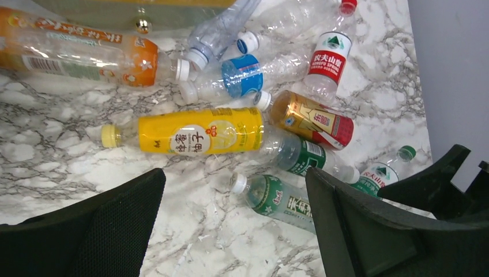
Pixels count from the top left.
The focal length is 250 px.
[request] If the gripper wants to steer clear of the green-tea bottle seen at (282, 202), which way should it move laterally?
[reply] left
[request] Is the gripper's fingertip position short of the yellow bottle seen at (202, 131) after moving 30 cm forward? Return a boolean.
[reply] false
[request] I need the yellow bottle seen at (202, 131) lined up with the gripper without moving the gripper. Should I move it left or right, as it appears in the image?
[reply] right
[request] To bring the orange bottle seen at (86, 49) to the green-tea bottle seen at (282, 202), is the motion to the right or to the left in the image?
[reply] right
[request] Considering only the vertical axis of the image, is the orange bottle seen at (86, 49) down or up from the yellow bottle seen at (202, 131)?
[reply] up
